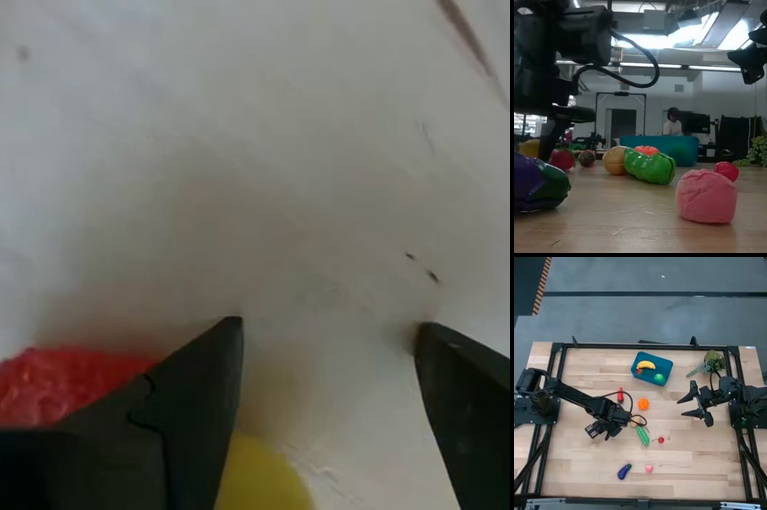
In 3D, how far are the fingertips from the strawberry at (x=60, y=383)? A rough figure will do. 6 centimetres
